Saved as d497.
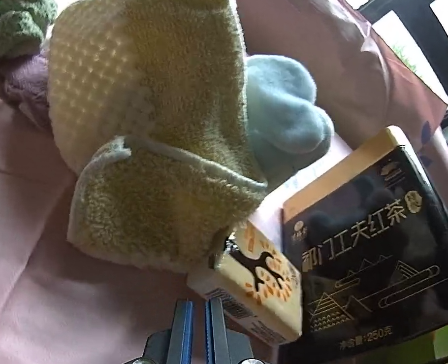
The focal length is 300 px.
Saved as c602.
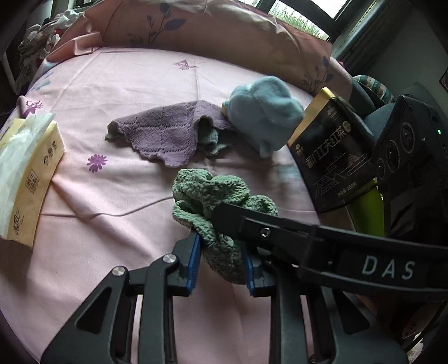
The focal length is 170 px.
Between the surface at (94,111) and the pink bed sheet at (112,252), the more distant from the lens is the surface at (94,111).
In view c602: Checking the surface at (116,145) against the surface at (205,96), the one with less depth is the surface at (116,145).
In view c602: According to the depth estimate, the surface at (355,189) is 15.9 cm from the camera.
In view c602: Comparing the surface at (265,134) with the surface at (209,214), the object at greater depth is the surface at (265,134).
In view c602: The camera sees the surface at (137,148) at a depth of 16.6 cm.
